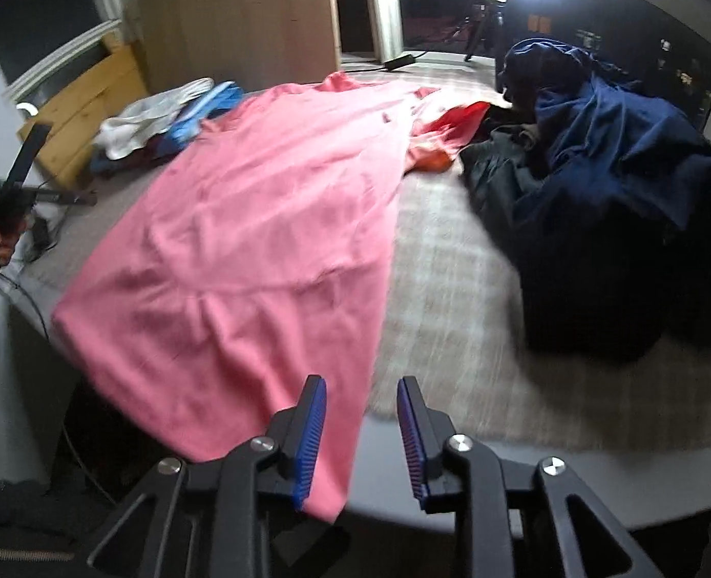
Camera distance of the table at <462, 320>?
Around 22.9 cm.
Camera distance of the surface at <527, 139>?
Around 26.7 cm.
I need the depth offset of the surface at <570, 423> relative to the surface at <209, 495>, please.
Around 10.8 cm.
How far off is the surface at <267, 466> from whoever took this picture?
Around 7.4 cm.
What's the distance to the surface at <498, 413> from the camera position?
Around 18.6 cm.
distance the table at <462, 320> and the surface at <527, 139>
Around 20.8 cm.
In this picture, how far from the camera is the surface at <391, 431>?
Around 19.2 cm.
